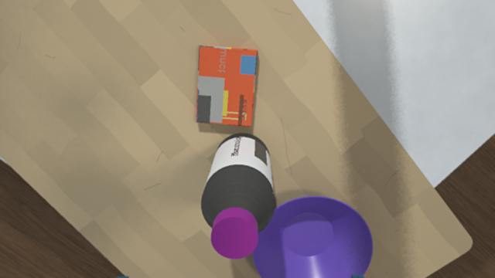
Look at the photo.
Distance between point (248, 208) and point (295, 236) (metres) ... 0.17
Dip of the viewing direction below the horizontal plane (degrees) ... 74
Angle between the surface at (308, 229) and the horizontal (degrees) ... 0
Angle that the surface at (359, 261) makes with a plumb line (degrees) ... 43
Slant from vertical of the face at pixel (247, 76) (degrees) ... 90
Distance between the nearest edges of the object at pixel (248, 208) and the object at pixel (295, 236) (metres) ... 0.02
